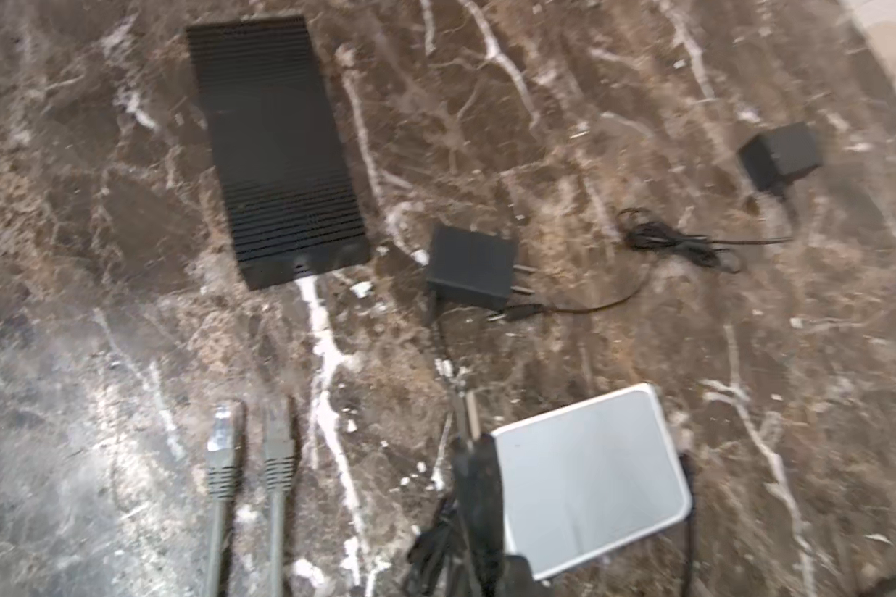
If you sort the white switch and the smaller adapter seen at (779, 155) by x ascending, which is at index 0, the white switch or the smaller adapter seen at (779, 155)?

The white switch.

Using clock directions with 12 straight ahead, is the white switch nearer 9 o'clock or 3 o'clock for someone in front of the camera facing it?

9 o'clock.

When the smaller adapter seen at (779, 155) is dragged toward the photo's centre, which side of it trails, left or right?

Right.

